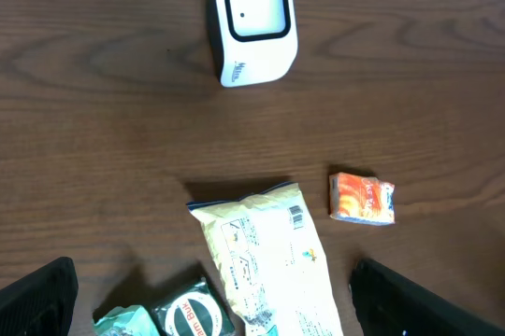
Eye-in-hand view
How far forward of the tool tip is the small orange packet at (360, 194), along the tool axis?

About 22.5cm.

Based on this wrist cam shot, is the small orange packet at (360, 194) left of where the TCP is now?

No.

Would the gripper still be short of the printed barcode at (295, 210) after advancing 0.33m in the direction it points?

No.

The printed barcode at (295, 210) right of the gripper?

Yes.

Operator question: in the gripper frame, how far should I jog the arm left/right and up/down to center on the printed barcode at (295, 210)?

Go 8.7cm right and 10.5cm down.

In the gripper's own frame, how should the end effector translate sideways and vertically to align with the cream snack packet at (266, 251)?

It's 5.4cm right and 13.0cm down.

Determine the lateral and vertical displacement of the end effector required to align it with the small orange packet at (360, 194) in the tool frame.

The gripper should go 16.9cm right and 10.6cm down.

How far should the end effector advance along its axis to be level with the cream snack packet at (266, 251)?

Around 15.8cm forward.

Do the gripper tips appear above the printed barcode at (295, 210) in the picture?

No.

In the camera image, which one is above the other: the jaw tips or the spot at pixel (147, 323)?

The jaw tips appear above the spot at pixel (147, 323) in the camera image.

